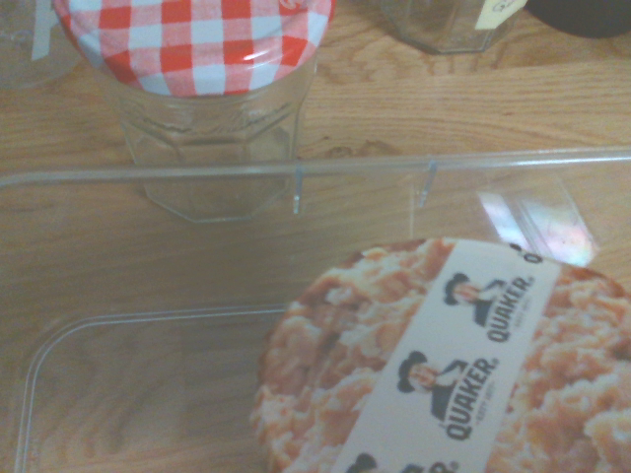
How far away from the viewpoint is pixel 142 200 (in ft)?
0.820

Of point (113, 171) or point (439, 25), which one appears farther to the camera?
point (439, 25)

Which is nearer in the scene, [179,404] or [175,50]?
[175,50]

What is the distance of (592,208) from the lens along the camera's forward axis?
0.867 feet

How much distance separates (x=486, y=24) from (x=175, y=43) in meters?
0.178

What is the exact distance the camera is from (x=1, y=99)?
0.269 m

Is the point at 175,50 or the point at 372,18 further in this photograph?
the point at 372,18

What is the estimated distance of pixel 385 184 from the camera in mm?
262

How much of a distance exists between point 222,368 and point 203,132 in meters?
0.088

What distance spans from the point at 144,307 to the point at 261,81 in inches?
4.17

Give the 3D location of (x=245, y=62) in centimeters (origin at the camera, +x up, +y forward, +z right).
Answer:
(4.6, 16.5, -1.9)

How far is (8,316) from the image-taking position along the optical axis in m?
0.224

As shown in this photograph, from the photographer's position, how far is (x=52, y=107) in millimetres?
269

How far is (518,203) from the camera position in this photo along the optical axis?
26.3 centimetres

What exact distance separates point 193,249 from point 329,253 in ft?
0.181

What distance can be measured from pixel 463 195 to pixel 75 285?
164 millimetres

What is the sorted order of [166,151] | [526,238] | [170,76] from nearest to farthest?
[170,76] < [166,151] < [526,238]

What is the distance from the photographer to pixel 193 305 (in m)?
0.231

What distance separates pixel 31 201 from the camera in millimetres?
246

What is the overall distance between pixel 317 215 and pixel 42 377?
121mm

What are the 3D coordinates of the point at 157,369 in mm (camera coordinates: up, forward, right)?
(-50, 219, -58)

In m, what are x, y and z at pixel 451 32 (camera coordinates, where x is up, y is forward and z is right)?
(0.096, 0.291, 0.065)

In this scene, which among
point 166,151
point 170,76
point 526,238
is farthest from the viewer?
point 526,238
